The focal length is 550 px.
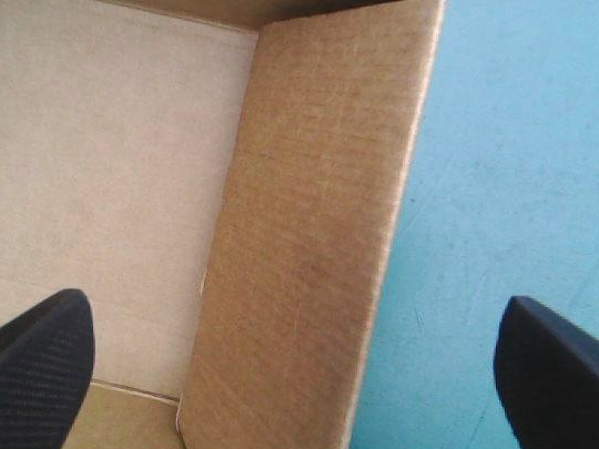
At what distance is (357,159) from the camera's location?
16.2 centimetres

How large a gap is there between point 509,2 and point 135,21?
0.571ft

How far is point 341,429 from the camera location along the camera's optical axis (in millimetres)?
157

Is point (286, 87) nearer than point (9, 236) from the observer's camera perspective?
Yes

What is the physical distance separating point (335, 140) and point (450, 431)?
0.555ft

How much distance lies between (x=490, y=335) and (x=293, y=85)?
0.153 m

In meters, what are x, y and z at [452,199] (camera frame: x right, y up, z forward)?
(0.071, 0.012, 0.259)

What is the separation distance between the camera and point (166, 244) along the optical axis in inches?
10.40

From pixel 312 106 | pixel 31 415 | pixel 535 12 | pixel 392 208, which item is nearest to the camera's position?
pixel 31 415

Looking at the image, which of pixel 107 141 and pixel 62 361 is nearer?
pixel 62 361

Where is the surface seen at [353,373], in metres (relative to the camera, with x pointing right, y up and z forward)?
(0.015, -0.041, 0.155)

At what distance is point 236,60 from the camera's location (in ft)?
0.835

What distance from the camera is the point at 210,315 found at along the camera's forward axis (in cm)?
23.4

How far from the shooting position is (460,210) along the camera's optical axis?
10.20 inches

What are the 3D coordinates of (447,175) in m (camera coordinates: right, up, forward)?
(0.069, 0.023, 0.258)

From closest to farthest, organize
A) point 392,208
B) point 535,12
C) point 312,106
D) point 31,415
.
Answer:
point 31,415 → point 392,208 → point 312,106 → point 535,12

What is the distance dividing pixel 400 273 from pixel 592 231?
0.090 m

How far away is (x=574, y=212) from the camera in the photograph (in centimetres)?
25.8

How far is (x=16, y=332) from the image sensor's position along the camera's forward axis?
97 millimetres

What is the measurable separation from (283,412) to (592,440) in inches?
4.16

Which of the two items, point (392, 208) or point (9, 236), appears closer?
point (392, 208)

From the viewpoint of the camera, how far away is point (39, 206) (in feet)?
0.866
